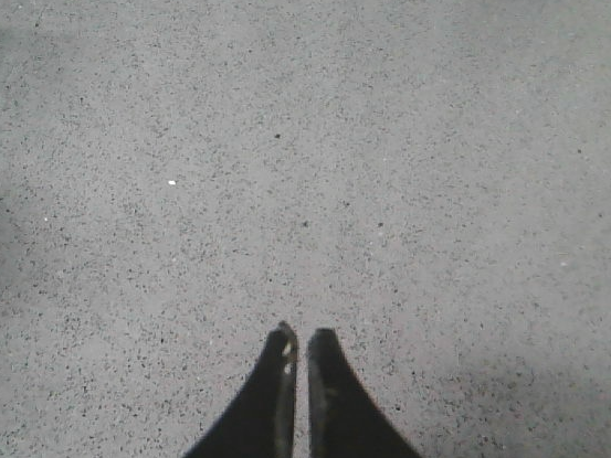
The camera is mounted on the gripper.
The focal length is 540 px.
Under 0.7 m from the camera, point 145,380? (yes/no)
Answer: Yes.
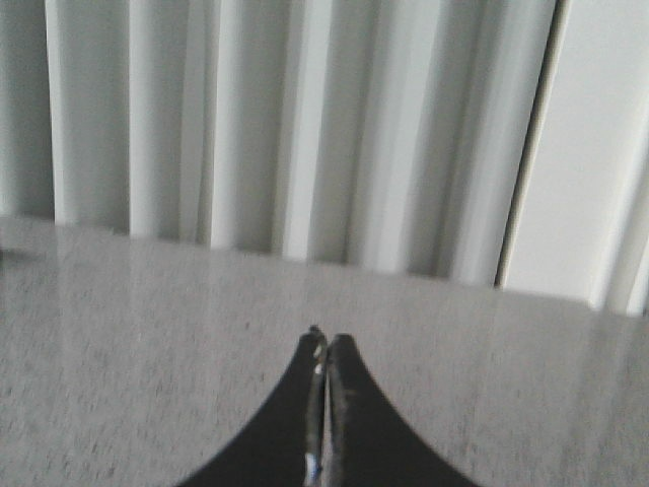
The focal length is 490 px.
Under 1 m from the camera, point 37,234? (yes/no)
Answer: Yes.
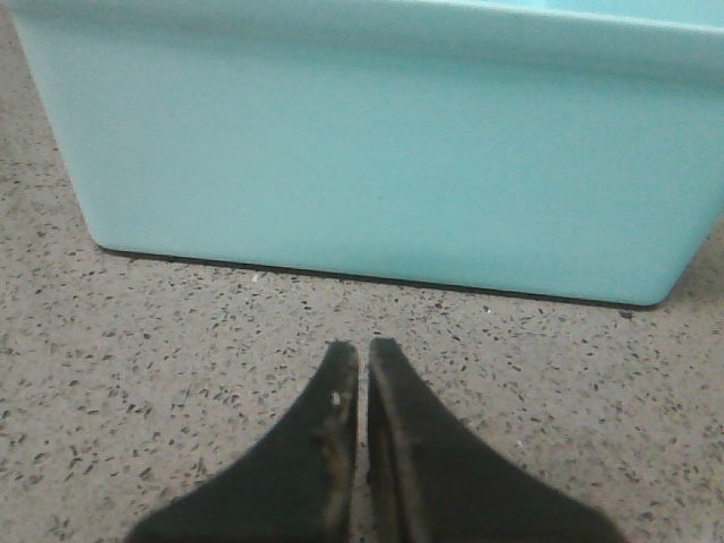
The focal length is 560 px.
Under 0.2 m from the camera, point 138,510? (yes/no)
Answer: Yes.
